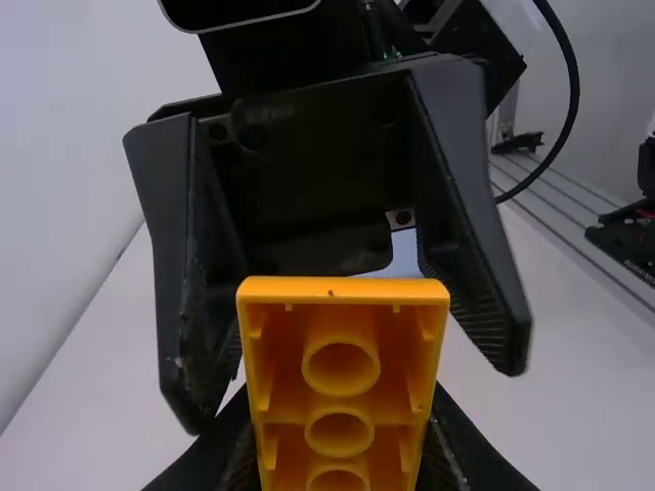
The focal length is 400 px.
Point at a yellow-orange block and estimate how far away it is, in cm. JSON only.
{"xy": [342, 350], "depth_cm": 7.2}
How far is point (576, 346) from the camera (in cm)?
41.2
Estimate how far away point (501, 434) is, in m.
0.336
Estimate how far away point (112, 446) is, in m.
0.361
